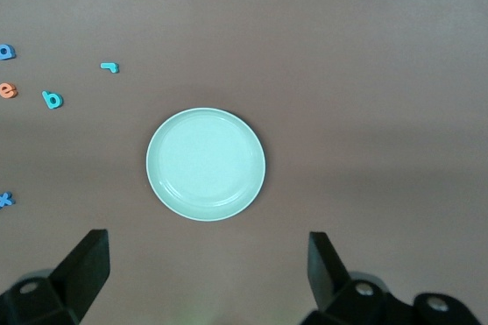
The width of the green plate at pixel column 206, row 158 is twenty centimetres.
